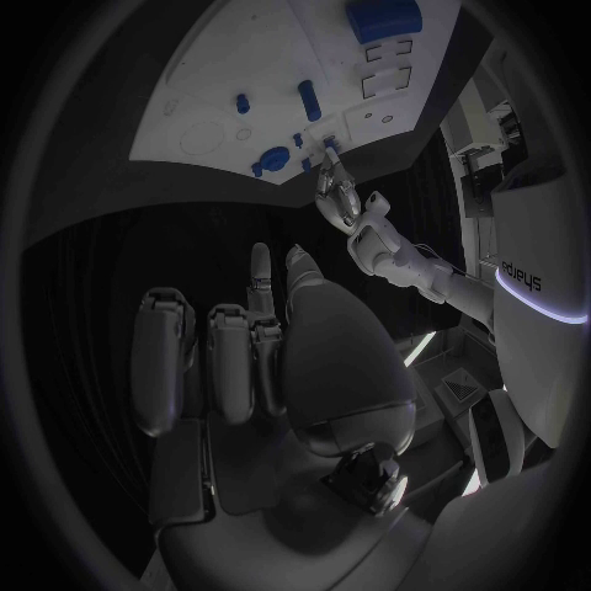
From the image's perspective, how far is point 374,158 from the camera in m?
0.420

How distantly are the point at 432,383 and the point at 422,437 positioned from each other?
0.710 metres

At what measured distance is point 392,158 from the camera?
17.01 inches

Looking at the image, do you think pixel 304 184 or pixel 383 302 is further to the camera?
pixel 383 302

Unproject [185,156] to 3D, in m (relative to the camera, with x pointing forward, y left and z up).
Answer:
(0.185, 0.162, 0.166)

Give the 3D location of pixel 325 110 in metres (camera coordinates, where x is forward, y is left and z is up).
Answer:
(0.193, -0.052, 0.230)

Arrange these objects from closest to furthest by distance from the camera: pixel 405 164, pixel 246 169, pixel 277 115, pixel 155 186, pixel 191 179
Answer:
pixel 277 115
pixel 155 186
pixel 191 179
pixel 246 169
pixel 405 164

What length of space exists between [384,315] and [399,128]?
115.5cm

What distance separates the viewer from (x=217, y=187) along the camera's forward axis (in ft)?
1.084

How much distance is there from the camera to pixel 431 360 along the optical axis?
6.962 feet

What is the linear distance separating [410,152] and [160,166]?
0.663 meters

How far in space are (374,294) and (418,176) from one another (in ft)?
2.951

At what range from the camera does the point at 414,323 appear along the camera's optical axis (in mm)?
1169

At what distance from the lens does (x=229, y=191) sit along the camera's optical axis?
379mm

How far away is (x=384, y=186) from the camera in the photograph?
3.537 ft

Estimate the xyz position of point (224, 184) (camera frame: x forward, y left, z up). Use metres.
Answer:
(0.332, 0.156, 0.205)

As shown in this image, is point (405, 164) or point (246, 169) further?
point (405, 164)

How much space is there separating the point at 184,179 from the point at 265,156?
0.157m

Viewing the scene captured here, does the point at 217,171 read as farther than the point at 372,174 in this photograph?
No

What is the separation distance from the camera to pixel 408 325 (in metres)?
1.185

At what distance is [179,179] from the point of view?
0.754 ft

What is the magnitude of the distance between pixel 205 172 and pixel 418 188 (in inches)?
59.66

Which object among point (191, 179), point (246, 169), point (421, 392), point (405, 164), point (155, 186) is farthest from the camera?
point (421, 392)
